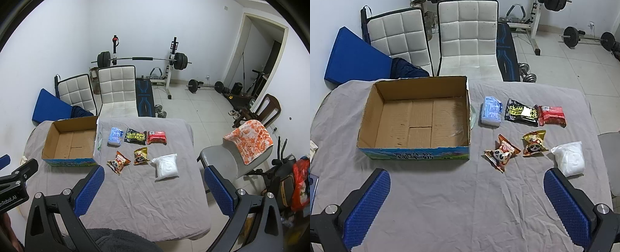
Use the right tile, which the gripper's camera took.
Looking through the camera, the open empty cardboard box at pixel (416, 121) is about 64 cm away.
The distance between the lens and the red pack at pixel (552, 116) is 62 cm.
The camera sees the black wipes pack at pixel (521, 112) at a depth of 64 cm.
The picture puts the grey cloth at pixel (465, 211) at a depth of 49 cm.
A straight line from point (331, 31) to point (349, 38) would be 11 cm long.
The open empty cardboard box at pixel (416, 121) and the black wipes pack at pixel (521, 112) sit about 37 cm from each other.
